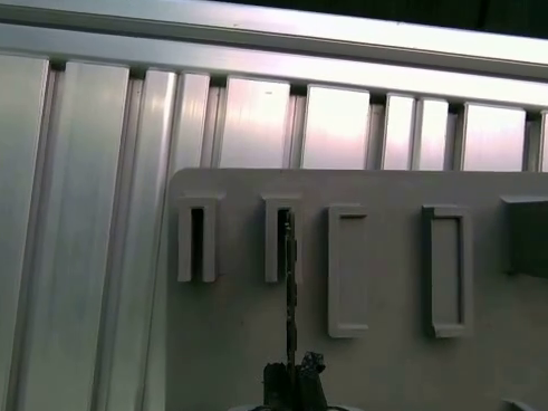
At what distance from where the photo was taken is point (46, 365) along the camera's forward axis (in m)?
0.206

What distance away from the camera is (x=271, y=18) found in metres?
0.214

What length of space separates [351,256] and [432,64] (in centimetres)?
10.5

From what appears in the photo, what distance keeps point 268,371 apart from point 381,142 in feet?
0.400

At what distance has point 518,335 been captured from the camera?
213mm

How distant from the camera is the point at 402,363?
0.210 m

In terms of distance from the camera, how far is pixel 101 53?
21.0 centimetres

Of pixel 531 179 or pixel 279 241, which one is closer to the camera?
pixel 279 241

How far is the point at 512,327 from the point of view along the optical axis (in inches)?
8.39

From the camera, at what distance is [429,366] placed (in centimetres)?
21.0

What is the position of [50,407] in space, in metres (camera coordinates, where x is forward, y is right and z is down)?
(0.206, -0.105, 0.095)

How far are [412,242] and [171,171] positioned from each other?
0.119 metres

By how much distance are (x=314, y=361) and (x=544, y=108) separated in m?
0.172

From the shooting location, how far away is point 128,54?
21.0 centimetres

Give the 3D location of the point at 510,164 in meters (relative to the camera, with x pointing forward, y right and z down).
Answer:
(0.220, 0.117, -0.020)

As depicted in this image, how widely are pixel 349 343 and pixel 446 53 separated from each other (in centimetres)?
14.9

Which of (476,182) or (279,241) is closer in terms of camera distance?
(279,241)

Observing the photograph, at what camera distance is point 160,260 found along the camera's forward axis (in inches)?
8.23

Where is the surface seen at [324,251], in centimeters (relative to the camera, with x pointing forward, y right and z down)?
(20.7, 2.3, 2.1)

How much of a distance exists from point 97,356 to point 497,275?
19.3cm
